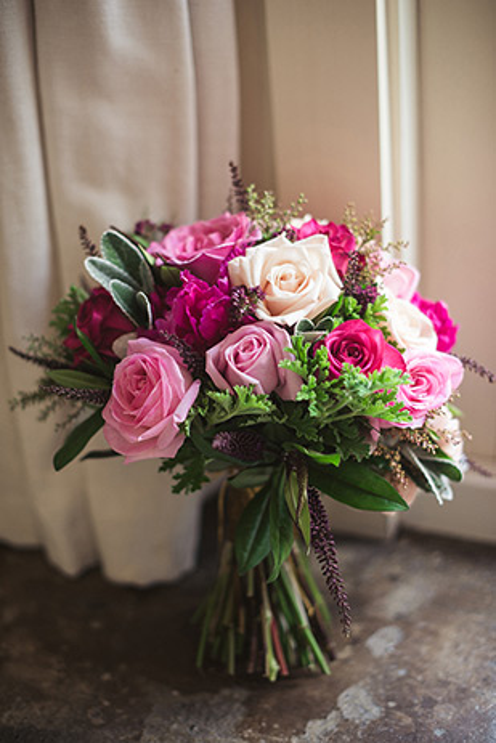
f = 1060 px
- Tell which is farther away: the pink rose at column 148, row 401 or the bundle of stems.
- I'd go with the bundle of stems.
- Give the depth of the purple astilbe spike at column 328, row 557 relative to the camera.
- I'd estimate 72.2 centimeters.
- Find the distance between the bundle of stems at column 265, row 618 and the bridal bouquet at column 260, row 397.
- My estimate is 23.5 centimeters.
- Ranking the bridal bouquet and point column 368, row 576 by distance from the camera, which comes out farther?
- That's point column 368, row 576.
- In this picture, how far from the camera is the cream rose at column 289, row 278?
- Looks like 73.6 centimeters.
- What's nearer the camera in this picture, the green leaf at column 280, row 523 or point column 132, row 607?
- The green leaf at column 280, row 523 is closer to the camera.
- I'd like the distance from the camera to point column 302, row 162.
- The camera is 91.3 centimeters from point column 302, row 162.
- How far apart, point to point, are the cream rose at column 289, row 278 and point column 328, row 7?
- 25.7 centimeters or so.
